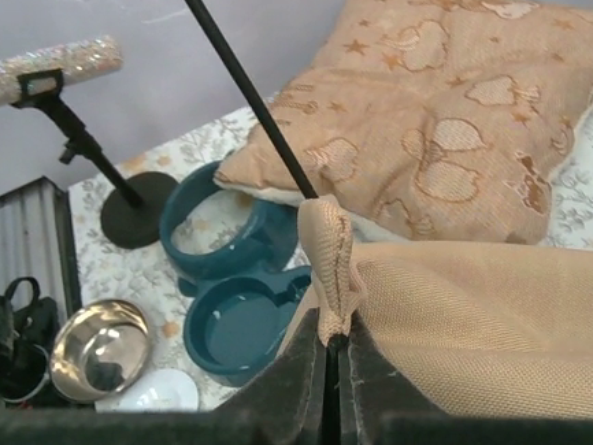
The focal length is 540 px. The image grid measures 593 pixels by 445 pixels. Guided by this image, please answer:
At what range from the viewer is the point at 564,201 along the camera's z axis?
56.1cm

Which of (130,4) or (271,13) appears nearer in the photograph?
(130,4)

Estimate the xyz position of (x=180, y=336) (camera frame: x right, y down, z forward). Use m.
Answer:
(-0.129, 0.127, 0.604)

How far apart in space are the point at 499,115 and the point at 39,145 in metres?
0.61

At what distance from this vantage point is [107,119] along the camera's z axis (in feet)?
2.54

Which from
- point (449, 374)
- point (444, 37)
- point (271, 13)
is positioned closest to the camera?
point (449, 374)

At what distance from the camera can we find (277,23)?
753 millimetres

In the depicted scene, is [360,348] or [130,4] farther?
[130,4]

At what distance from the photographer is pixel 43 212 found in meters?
0.78

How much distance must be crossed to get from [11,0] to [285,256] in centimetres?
41.4

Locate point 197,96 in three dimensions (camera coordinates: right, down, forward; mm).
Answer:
(-140, -179, 793)

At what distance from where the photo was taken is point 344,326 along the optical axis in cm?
12.3

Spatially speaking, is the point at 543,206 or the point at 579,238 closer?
the point at 543,206

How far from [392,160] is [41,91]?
344 millimetres

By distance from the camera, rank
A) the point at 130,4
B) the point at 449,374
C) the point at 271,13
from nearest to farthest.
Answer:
the point at 449,374
the point at 130,4
the point at 271,13

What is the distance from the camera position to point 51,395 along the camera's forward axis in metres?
0.60

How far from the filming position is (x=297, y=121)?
566 millimetres

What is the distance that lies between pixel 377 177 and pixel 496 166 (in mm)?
115

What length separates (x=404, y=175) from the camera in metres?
0.53

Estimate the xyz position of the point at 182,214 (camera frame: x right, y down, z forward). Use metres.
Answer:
(-0.138, -0.009, 0.674)

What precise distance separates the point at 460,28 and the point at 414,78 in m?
0.08

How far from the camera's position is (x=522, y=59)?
55.1cm

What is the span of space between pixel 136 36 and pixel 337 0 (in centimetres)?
27.2
